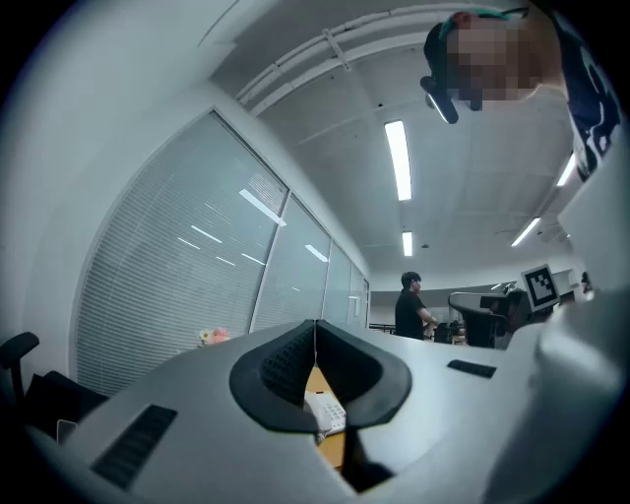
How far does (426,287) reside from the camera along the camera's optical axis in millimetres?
4022

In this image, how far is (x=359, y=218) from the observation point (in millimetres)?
3605

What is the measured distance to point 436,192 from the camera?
252.0 cm

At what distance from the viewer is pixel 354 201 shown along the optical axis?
10.293ft

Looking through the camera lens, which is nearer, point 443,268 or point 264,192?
point 264,192

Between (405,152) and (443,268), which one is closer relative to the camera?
(405,152)

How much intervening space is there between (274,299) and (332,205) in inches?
75.05

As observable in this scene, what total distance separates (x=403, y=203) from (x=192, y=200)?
3.643 metres

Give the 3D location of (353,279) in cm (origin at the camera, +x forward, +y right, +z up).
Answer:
(331.1, 91.7, -66.3)

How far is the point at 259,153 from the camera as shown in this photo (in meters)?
1.185

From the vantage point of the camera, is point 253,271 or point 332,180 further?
point 332,180

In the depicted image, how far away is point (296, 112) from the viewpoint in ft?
5.444

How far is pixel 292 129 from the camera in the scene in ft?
5.525

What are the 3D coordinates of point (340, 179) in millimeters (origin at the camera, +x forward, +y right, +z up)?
(2696, 507, 1369)

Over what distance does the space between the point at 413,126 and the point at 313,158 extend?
5.406 ft

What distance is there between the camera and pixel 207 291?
0.796 meters

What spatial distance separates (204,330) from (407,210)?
158.86 inches

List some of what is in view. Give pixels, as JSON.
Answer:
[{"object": "telephone", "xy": [325, 411]}, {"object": "person", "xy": [411, 306]}]
